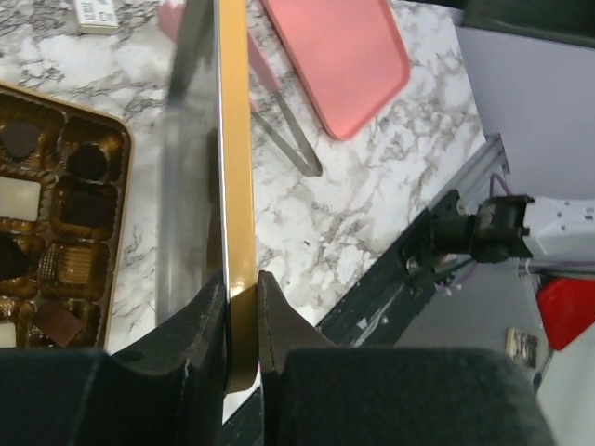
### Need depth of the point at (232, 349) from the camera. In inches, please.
4.7 in

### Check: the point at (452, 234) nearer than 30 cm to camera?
No

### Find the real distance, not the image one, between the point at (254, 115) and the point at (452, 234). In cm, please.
36.7 cm

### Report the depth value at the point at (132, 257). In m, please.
0.340 m

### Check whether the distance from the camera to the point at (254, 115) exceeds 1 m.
No

